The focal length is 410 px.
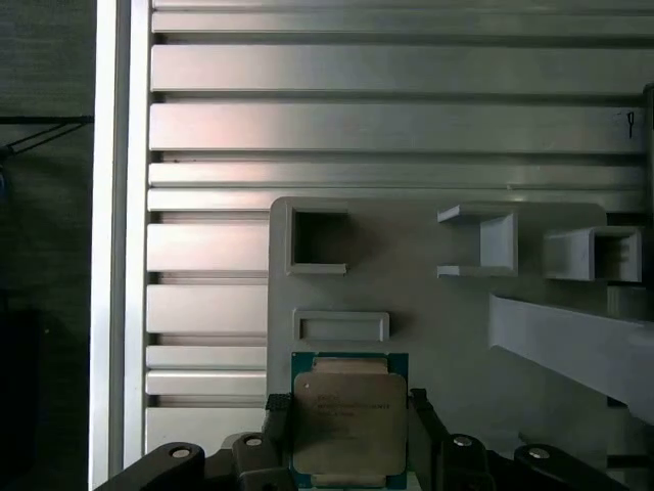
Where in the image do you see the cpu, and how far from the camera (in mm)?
(351,417), 150 mm

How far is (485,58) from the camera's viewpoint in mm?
269

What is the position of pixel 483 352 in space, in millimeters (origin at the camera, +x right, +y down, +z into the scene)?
(101, 65, 257)

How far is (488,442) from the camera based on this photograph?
254mm

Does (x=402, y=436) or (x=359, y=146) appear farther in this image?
(x=359, y=146)

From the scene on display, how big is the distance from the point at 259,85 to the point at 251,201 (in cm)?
7.7

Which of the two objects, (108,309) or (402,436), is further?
(108,309)

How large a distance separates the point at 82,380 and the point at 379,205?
115.6 cm

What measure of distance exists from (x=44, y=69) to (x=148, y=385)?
1.273m

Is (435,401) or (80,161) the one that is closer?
(435,401)

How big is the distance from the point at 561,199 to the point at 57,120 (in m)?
1.107

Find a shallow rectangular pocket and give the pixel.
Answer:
[340,325]

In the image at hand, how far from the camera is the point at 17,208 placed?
3.679 feet

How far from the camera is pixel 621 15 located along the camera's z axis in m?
0.270

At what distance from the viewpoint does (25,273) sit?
111.4 cm

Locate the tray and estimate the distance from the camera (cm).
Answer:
[450, 328], 25.7 cm

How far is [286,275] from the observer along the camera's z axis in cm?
25.7

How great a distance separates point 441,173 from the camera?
0.878ft

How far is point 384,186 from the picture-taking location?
26.7 centimetres

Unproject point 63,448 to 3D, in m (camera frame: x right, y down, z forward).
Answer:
(-0.711, 0.541, 1.091)
